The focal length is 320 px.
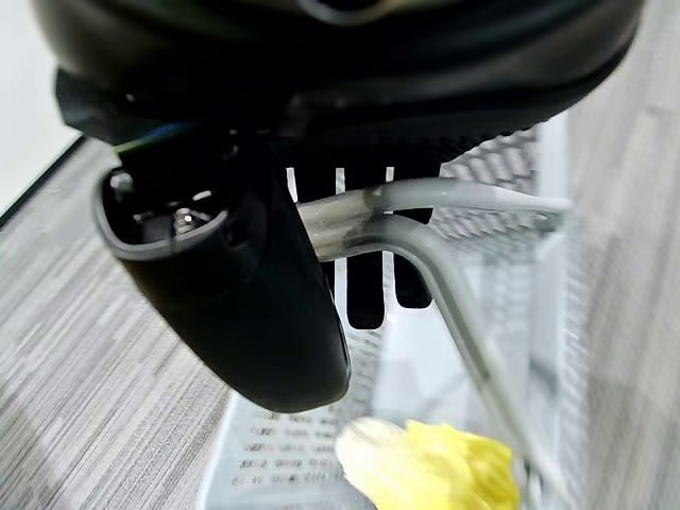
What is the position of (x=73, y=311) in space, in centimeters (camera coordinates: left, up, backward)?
(76.6, -13.5, -92.0)

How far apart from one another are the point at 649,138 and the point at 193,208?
91.6cm

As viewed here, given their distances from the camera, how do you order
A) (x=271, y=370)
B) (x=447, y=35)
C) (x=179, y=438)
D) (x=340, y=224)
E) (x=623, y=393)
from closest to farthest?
(x=447, y=35), (x=271, y=370), (x=340, y=224), (x=623, y=393), (x=179, y=438)

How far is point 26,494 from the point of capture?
0.722 metres

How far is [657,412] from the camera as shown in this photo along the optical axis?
43.6cm

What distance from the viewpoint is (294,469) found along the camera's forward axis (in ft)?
1.049

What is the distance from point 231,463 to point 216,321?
11.29 inches

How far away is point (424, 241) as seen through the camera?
3.90 inches

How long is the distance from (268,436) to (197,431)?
1.641ft

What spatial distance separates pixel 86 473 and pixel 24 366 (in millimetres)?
392

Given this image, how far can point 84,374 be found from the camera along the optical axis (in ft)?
2.717

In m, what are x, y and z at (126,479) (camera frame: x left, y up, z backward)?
(0.460, -0.464, -0.686)

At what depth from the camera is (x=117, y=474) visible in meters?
0.696

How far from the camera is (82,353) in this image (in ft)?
2.810

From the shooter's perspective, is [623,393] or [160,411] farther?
[160,411]

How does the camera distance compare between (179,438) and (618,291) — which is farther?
(179,438)

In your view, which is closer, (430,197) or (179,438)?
(430,197)

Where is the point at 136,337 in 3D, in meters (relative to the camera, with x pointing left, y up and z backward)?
(0.536, -0.191, -0.843)

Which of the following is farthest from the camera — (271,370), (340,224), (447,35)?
(340,224)

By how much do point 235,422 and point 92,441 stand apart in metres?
0.722

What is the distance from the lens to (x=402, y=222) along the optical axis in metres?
0.097

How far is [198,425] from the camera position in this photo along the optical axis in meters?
0.704

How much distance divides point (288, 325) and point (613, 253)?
0.684m
